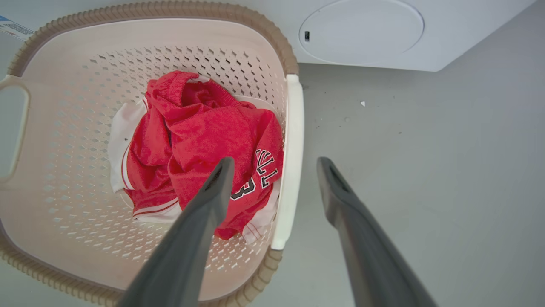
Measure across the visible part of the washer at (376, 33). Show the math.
Actual size ~ 12.2 cm
Opposite edges: (299, 33), (422, 33)
Size in pixels = 422 - 299 = 123 px
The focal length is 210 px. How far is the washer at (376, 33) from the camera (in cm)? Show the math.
Distance from the camera = focal length * actual size / size in pixels = 210 * 12.2 / 123 = 20.8 cm
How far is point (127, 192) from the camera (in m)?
0.316
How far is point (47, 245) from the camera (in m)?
0.204
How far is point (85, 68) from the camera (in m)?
0.267
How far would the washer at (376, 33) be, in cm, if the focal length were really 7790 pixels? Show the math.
Distance from the camera = focal length * actual size / size in pixels = 7790 * 12.2 / 123 = 772.7 cm
